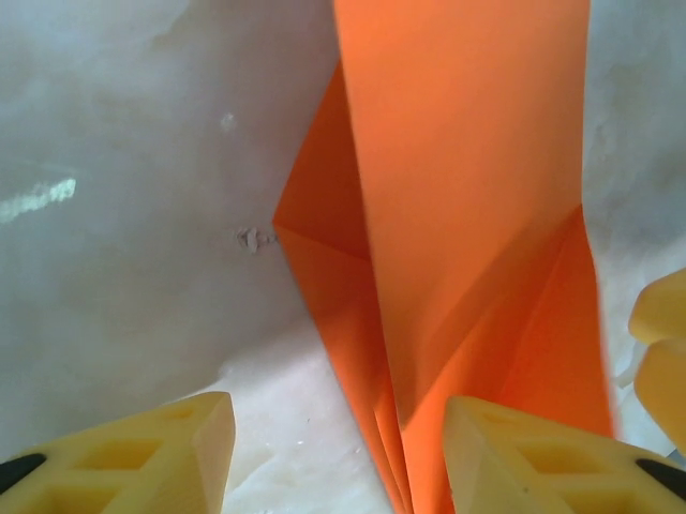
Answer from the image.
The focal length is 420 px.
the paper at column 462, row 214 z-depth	4.6 inches.
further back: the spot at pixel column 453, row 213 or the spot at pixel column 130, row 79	The spot at pixel column 453, row 213.
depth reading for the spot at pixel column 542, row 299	5.6 inches.
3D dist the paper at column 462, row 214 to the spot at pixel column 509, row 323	1.8 inches.
